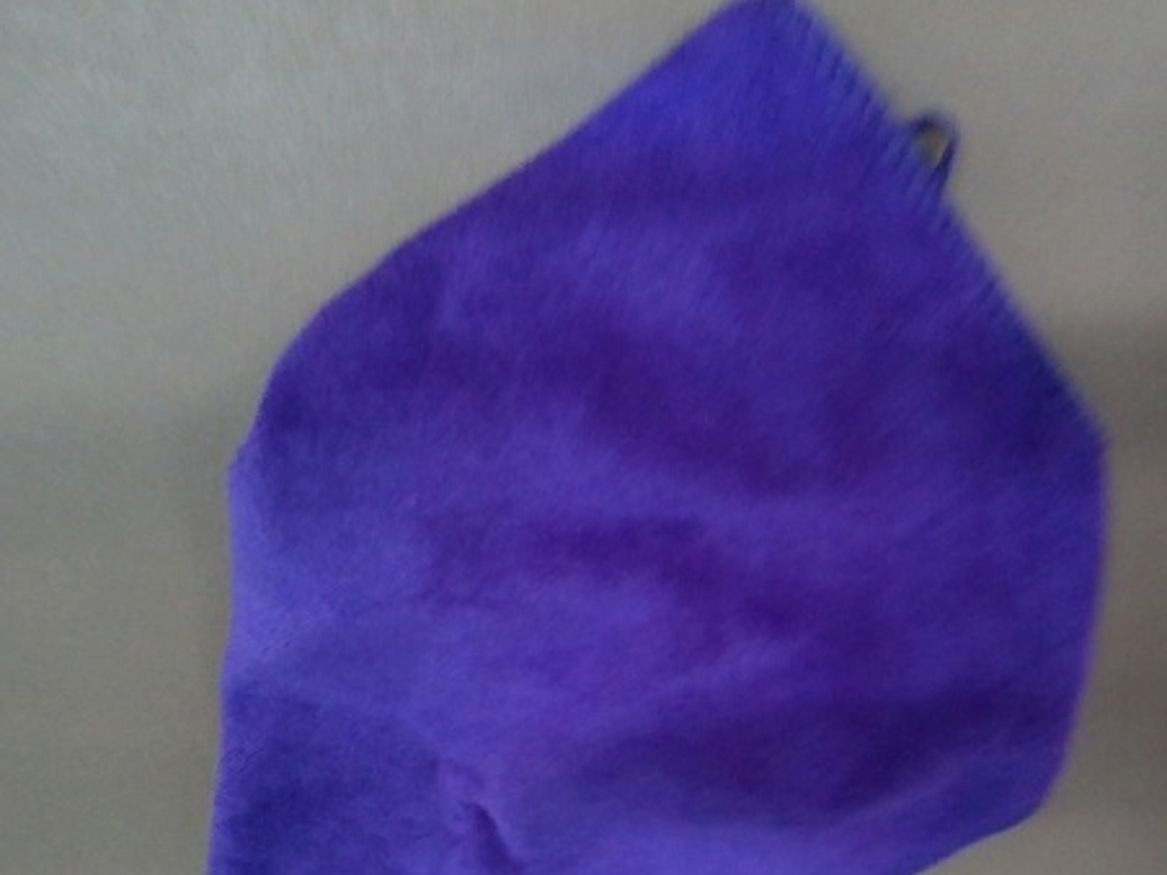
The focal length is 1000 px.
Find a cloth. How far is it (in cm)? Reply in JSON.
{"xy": [654, 571], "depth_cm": 21.8}
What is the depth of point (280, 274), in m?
0.210
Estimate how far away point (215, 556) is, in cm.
23.1
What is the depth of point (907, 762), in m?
0.236
